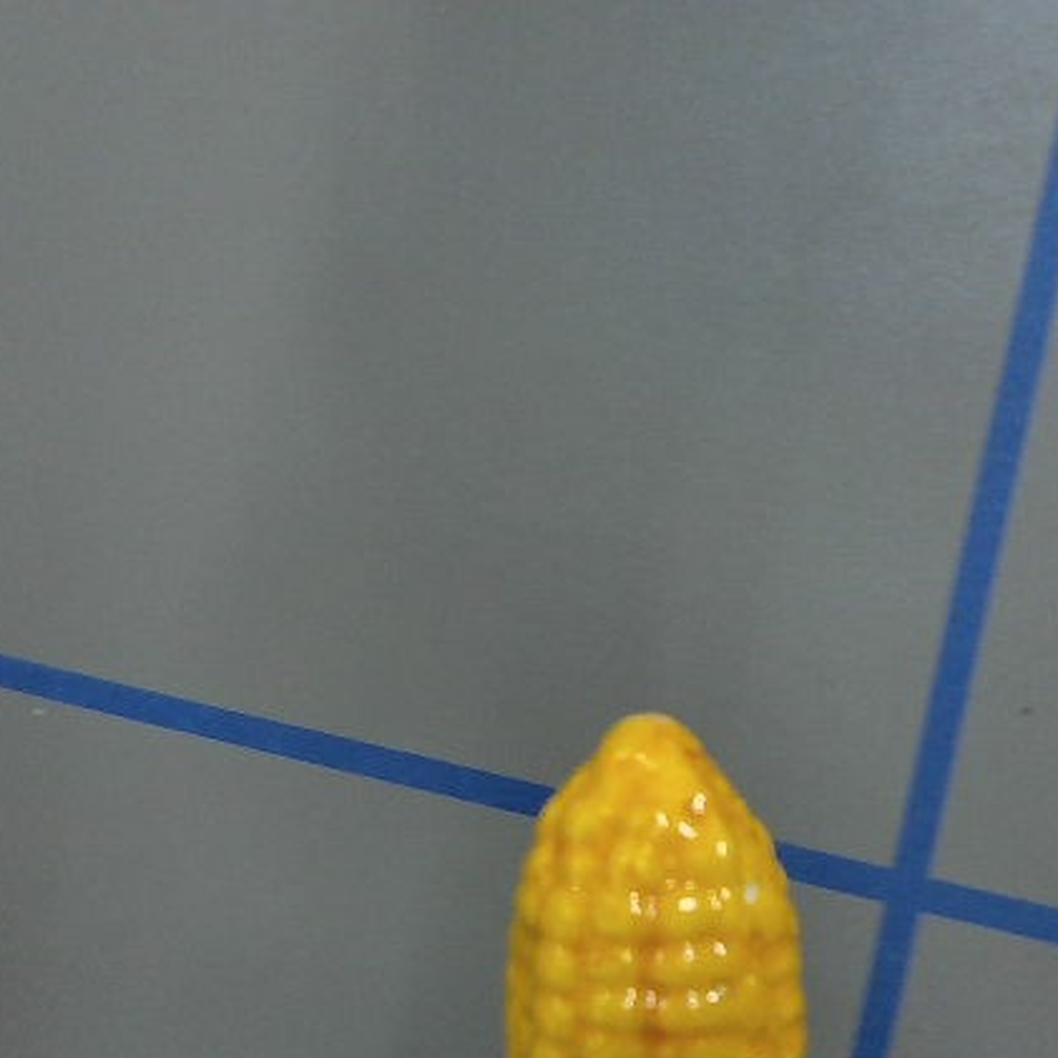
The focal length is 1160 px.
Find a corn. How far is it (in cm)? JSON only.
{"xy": [654, 968], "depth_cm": 14.4}
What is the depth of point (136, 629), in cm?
35.6
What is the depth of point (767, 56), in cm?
32.0
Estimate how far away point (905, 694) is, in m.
0.325
